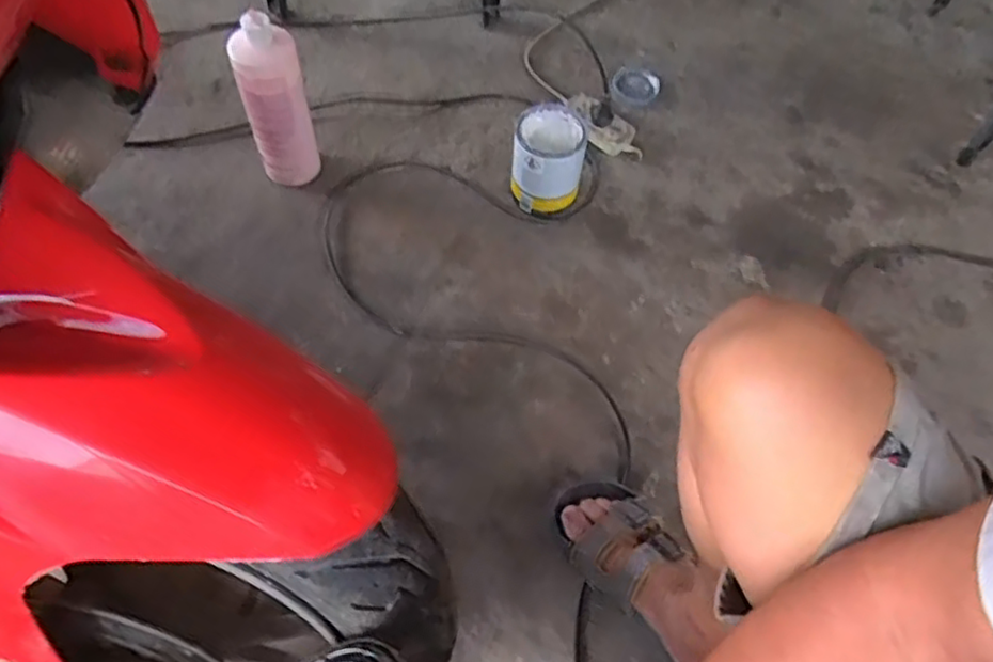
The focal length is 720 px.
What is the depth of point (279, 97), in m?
0.923
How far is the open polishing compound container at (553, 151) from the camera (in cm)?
102.3
